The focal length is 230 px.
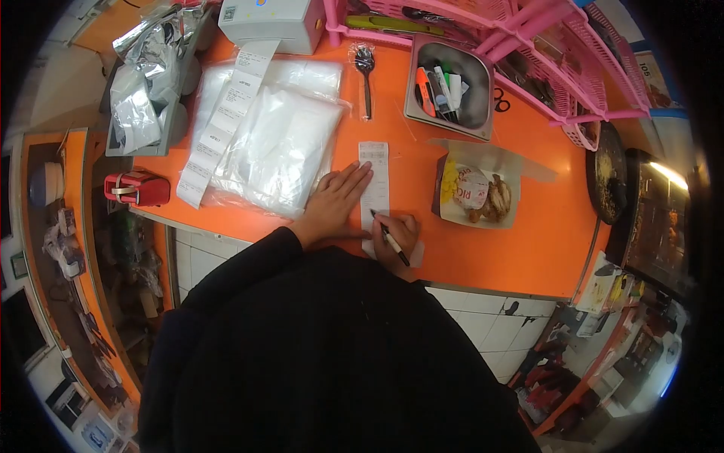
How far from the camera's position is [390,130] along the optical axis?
0.417 metres

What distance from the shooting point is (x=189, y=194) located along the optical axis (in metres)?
0.389

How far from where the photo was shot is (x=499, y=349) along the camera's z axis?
1508mm

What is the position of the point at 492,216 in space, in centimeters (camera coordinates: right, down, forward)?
(31.0, -1.9, 42.5)

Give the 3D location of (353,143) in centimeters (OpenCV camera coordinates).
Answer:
(1.2, -15.7, 42.8)

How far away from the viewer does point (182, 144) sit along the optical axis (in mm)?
408

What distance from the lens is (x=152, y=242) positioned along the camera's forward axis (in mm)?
1174

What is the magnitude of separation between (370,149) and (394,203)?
0.371ft

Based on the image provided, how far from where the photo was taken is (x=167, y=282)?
1.228m

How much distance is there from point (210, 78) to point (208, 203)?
0.936ft

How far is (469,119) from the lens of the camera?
1.261 ft

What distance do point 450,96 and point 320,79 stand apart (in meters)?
0.254

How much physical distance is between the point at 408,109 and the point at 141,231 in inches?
61.79

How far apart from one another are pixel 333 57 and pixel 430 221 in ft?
1.268

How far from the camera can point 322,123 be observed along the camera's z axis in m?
0.374

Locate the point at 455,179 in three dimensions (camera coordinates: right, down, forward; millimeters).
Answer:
(211, -89, 413)

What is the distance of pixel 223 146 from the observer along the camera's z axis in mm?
384

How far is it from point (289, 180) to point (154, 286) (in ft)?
4.468
